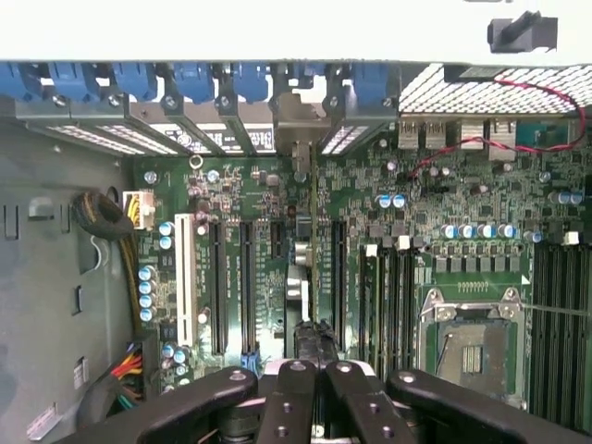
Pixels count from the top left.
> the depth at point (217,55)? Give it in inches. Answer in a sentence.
The range from the camera to point (217,55) is 3.7 in.
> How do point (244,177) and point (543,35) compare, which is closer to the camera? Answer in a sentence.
Between point (244,177) and point (543,35), the one that comes first in depth is point (543,35).
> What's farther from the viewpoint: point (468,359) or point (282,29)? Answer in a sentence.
Of point (468,359) and point (282,29), the camera is farther from point (468,359).
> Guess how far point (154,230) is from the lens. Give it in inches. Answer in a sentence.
The distance from the camera to point (154,230) comes out to 9.6 in.
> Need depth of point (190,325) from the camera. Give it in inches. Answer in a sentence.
The distance between the lens and point (190,325) is 9.3 in.
